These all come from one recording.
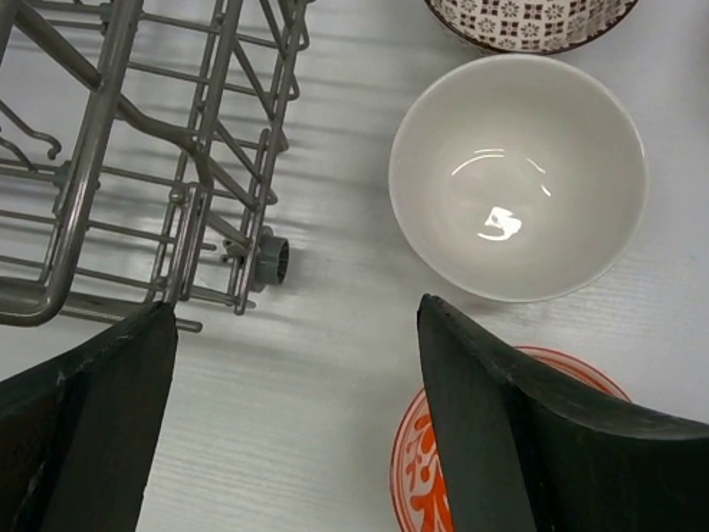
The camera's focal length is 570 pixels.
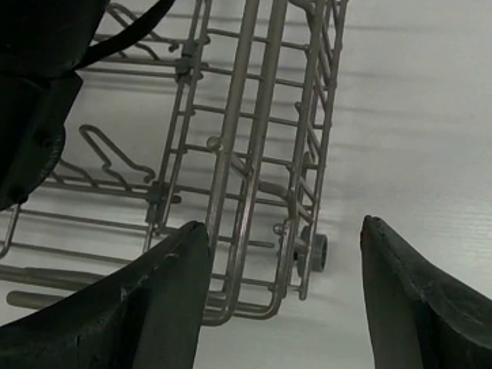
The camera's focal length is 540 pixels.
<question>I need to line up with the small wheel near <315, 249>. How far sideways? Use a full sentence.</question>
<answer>The left/right gap between the gripper fingers and the small wheel near <315, 249> measures 1.5 cm right.</answer>
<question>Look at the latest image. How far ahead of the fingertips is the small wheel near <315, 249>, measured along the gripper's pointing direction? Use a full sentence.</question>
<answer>Projected onto the approach axis, the distance from the fingertips to the small wheel near <315, 249> comes to 11.6 cm.</answer>
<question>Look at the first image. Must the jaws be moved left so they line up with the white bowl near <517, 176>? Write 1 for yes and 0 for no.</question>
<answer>0</answer>
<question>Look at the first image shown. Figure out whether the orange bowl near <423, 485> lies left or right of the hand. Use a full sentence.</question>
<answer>Measured against the claw, the orange bowl near <423, 485> lies right.</answer>
